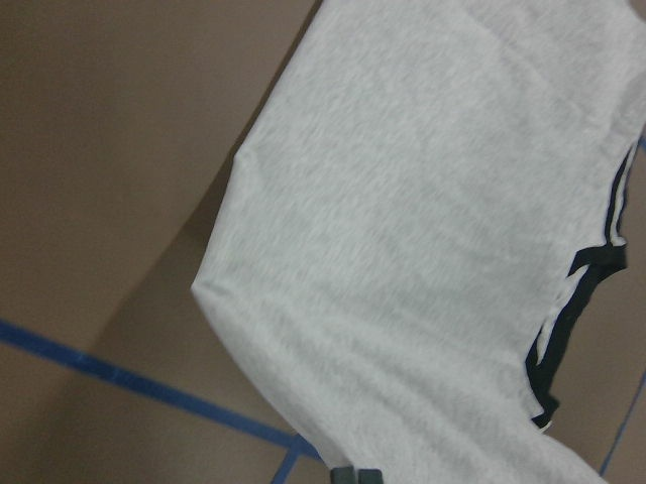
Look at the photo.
How far from the camera would you say the spot at x=404, y=122 is? Tell me briefly. -> Close to 32.8 centimetres.
Measure the straight-line distance from the spot at x=172, y=271 to the spot at x=404, y=122. Answer in a sentence. -> They're about 18.5 centimetres apart.
Please tell me the depth of the spot at x=289, y=135 as seen from the camera. Answer in a sentence. -> The spot at x=289, y=135 sits about 29.2 centimetres away.
How far is the spot at x=412, y=199 from where the picture was taken? Tell me briefly. -> Close to 33.8 centimetres.
Work out how much farther the spot at x=456, y=347 lies from the camera than the spot at x=172, y=271 does. Tell me briefly. -> 9.0 centimetres, approximately.
I want to know how far the spot at x=375, y=254 is from the camera. Tell me briefly. -> Maybe 32.3 centimetres.
Would you say the spot at x=25, y=360 sits under 60 centimetres away from the camera? Return a boolean. -> True
